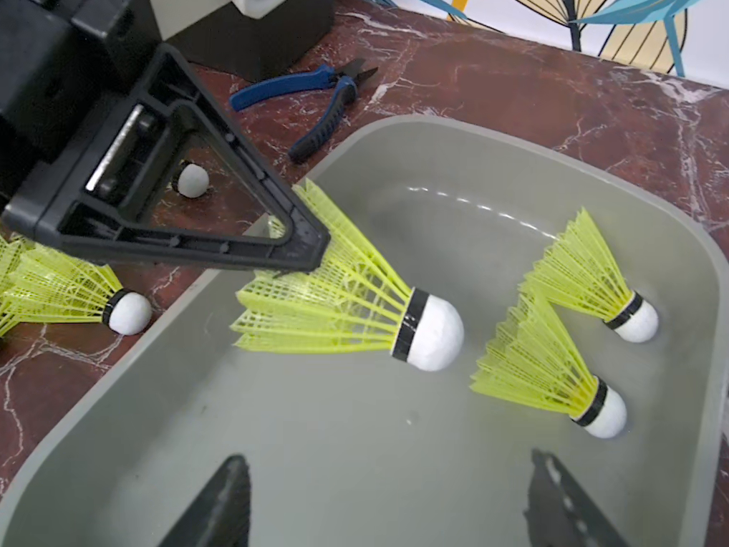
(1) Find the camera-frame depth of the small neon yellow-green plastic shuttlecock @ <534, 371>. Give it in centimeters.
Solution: 25.2 cm
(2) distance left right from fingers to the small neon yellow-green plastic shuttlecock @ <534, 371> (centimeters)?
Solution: 7.6 cm to the right
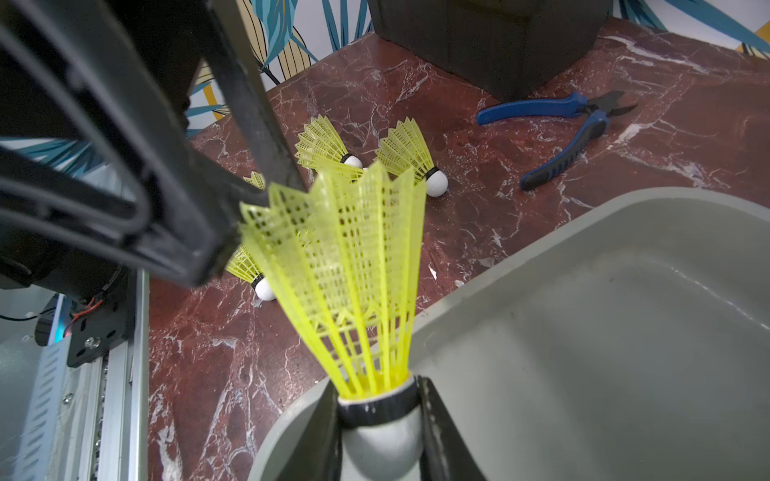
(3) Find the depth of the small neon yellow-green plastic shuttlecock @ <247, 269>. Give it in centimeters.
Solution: 27.6 cm
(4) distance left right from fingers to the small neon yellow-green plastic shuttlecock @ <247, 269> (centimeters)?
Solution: 13.6 cm to the left
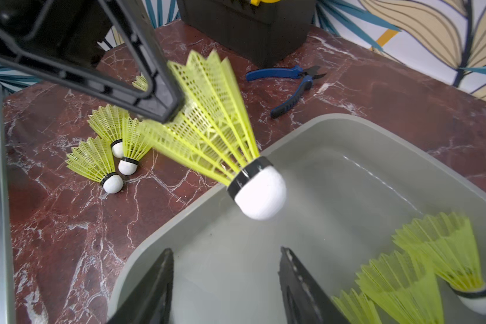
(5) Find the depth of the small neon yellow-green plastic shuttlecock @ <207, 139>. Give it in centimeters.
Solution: 9.5 cm
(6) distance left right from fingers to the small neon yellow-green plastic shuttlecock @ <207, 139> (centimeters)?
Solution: 0.9 cm to the left
